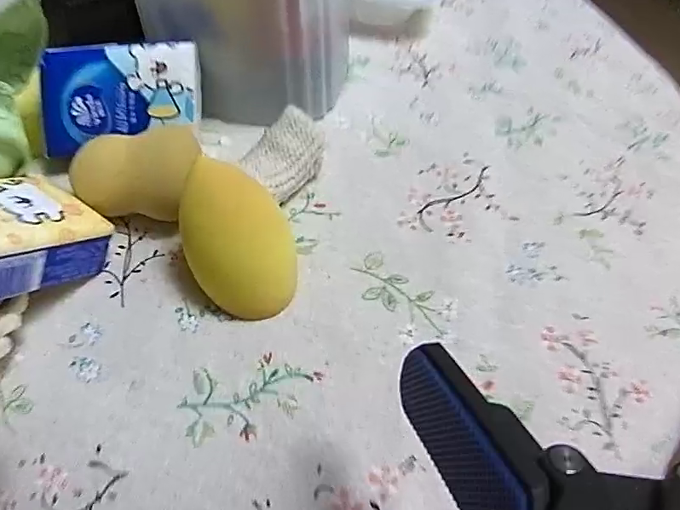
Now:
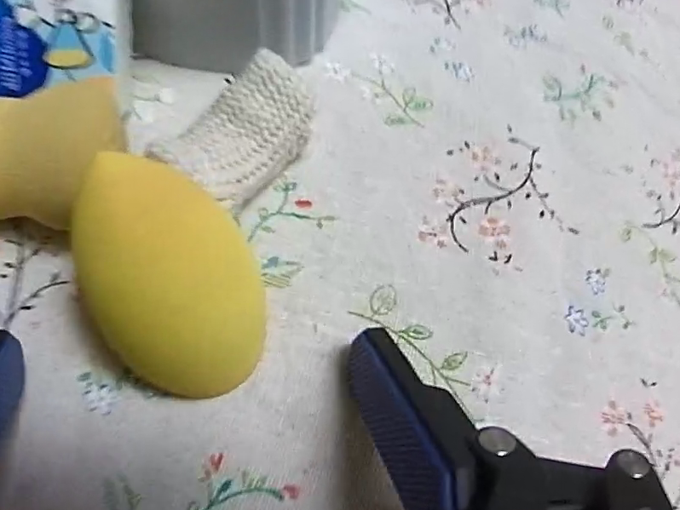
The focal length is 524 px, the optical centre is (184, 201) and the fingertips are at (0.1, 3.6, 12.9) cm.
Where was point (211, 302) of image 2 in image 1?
[265, 257]
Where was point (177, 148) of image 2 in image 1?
[238, 167]
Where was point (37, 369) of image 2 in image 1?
[147, 306]
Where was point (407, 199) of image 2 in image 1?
[390, 201]
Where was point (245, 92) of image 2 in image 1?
[279, 132]
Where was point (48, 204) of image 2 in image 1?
[157, 200]
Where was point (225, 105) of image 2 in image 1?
[266, 140]
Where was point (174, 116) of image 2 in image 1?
[230, 153]
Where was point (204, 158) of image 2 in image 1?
[255, 172]
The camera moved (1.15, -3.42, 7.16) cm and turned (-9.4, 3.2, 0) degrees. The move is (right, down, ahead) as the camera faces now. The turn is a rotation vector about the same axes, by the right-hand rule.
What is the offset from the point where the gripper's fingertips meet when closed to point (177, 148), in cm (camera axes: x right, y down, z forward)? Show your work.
Same point in image 1: (238, 167)
Lens distortion: small
Corrected for the turn = (238, 167) rotated by (9.4, -3.2, 0) degrees = (209, 79)
Disparity in y = 79 − 148 = -69 px
Pixels from centre = 79 − 201 = -122 px
Depth = (focal length × move down − pixels from centre × move ahead) / disparity = (524 × (-3.42) − (-122) × 7.16) / (-69) = (-1792.08 − (-873.52)) / (-69) = -918.56 / (-69) = 13.3 cm
Right of the camera = (x − centre x) × depth / focal length = (177 − 184) × 13.3 / 524 = -0.2 cm
Down from the camera = (y − centre y) × depth / focal length = (148 − 201) × 13.3 / 524 = -1.3 cm
From the fingertips = (right, down, depth) − fingertips = (-0.2, -1.3, 13.3) − (0.1, 3.6, 12.9) = (-0.3, -4.9, 0.4) cm
Between the fingers? no
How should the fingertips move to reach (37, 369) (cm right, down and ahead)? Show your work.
Same point in image 1: (147, 306)
Lens distortion: noticeable, but triangulation still works here
Corrected for the turn = (147, 306) rotated by (9.4, -3.2, 0) degrees = (118, 219)
Disparity in y = 219 − 369 = -150 px
Pixels from centre = 219 − 201 = 18 px
Depth = (focal length × move down − pixels from centre × move ahead) / disparity = (524 × (-3.42) − 18 × 7.16) / (-150) = (-1792.08 − 128.88) / (-150) = -1920.96 / (-150) = 12.8 cm
Right of the camera ≈ -3.8 cm
Down from the camera ≈ 4.4 cm
From the fingertips = (right, down, depth) − fingertips = (-3.8, 4.4, 12.8) − (0.1, 3.6, 12.9) = (-3.9, 0.8, -0.1) cm
Between the fingers? maybe
